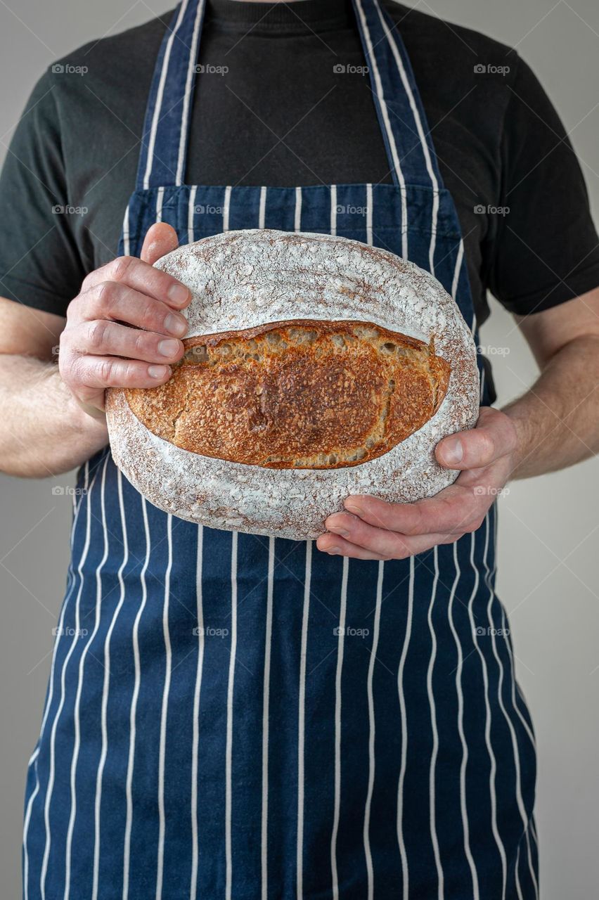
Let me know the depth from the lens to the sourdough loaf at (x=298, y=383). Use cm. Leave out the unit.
81.9
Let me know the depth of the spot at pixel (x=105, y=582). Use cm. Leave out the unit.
100.4
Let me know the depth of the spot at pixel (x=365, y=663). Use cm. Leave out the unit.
94.9
